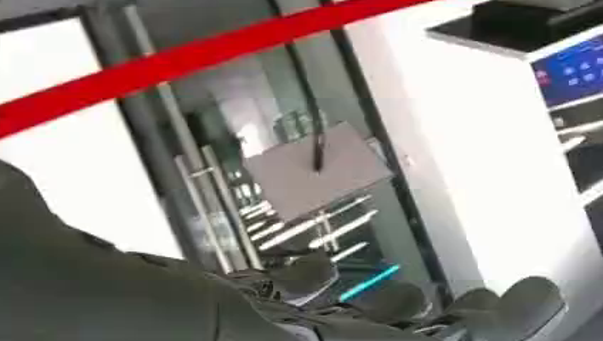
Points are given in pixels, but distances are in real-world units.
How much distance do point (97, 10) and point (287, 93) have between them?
123.4 centimetres

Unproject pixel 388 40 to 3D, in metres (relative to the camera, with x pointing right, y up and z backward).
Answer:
(0.486, 0.715, -3.316)

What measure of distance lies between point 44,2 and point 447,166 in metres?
2.114

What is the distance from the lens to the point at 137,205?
3.230 meters

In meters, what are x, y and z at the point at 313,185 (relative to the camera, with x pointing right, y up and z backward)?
(0.035, -0.034, -1.472)

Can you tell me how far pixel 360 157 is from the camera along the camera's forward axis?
4.933ft

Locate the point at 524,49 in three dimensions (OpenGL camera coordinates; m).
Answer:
(0.402, 0.220, -1.053)

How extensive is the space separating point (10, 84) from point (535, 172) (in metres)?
2.739

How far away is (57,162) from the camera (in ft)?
10.298

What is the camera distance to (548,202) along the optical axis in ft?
11.306

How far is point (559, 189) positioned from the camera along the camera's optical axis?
3469 millimetres

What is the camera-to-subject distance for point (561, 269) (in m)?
3.438

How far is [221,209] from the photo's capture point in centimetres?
325.0

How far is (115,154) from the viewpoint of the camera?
126.83 inches

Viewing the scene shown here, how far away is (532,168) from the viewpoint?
11.267 ft

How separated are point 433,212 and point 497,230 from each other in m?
0.389
